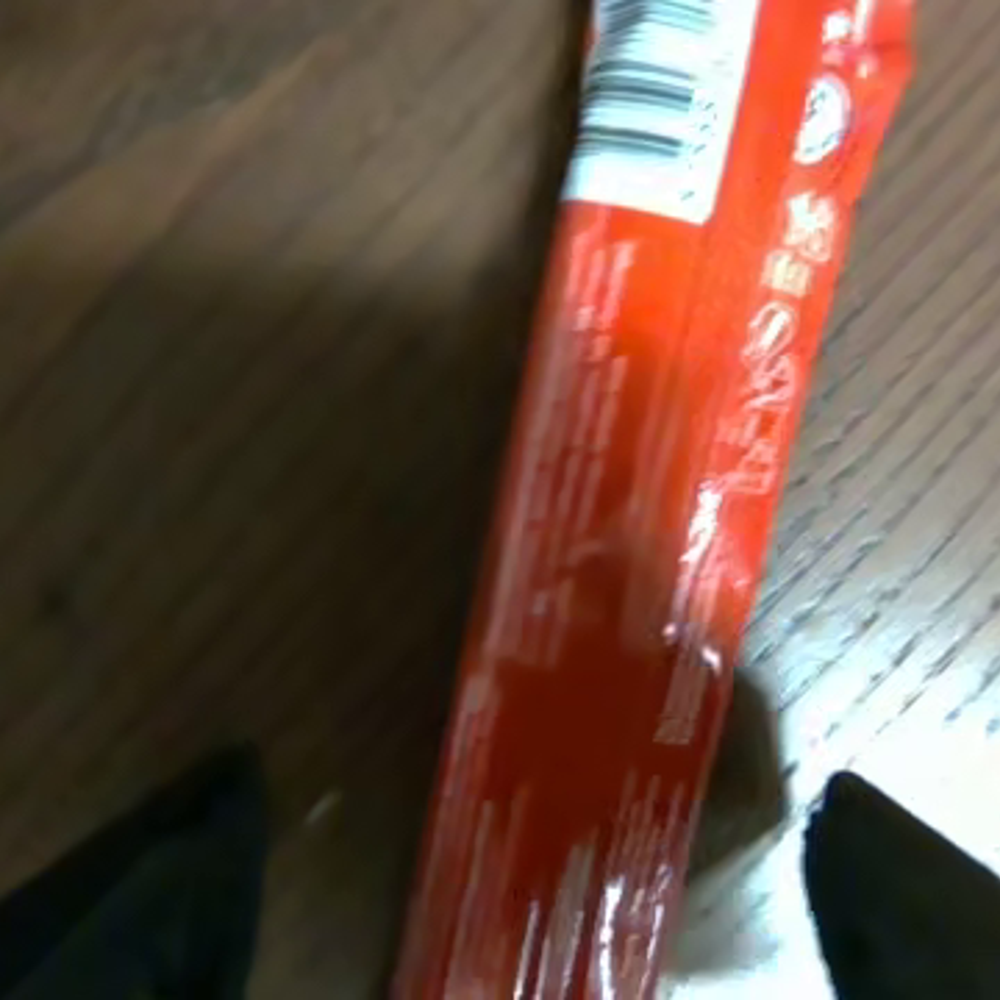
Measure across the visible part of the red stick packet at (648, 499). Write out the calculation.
True size ≈ 2.7 cm
Endpoints: (507, 470), (774, 525)
Size in the image = √((774 − 507)² + (525 − 470)²) = 273 px
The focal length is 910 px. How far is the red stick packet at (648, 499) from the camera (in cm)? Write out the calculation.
Depth = focal length × true size / size in the image = 910 × 2.7 / 273 = 9.0 cm
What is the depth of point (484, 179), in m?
0.091
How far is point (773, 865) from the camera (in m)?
0.103
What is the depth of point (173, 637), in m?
0.094
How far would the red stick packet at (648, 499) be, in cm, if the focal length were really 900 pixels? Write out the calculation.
Depth = focal length × true size / size in the image = 900 × 2.7 / 273 = 8.9 cm
